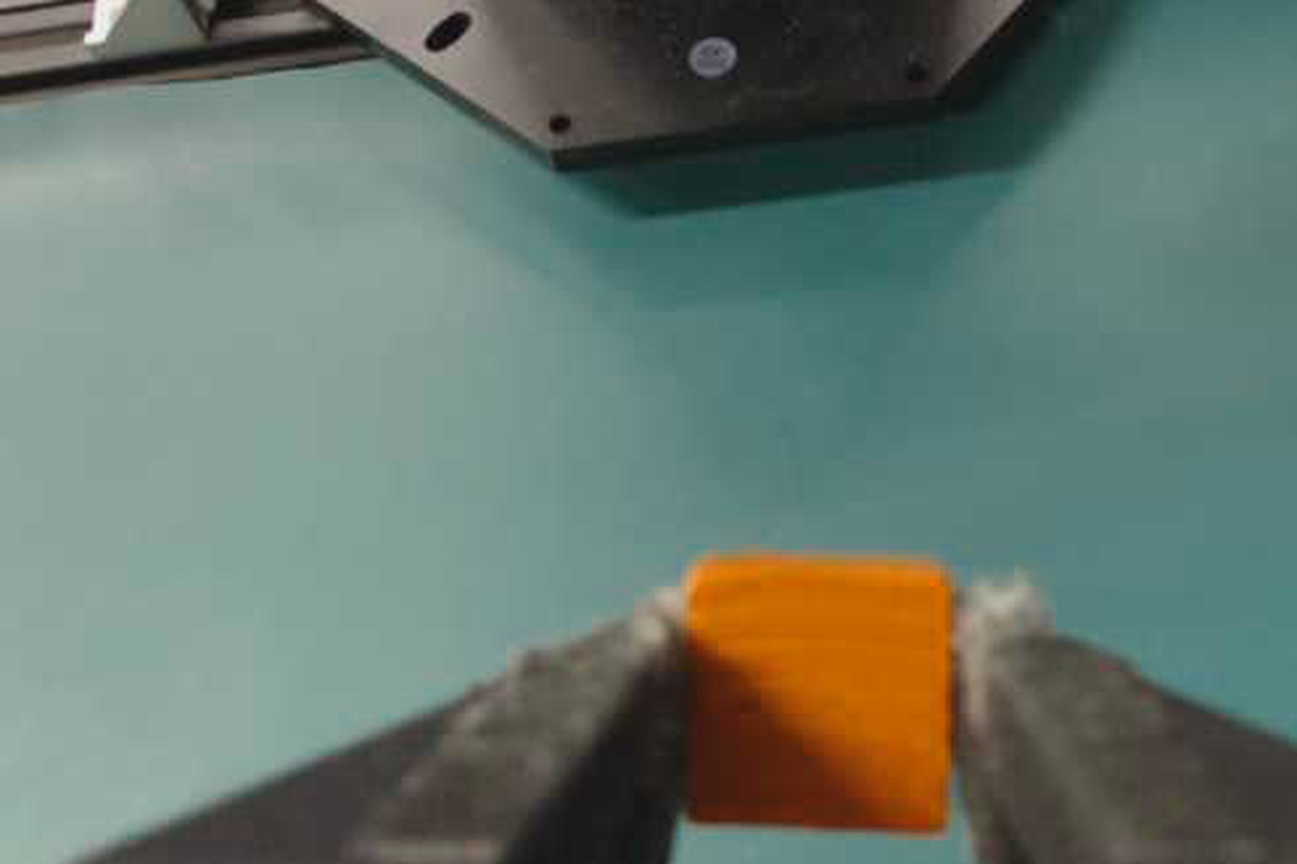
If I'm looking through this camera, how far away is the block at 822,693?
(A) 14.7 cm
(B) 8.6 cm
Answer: A
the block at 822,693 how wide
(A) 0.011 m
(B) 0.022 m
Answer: B
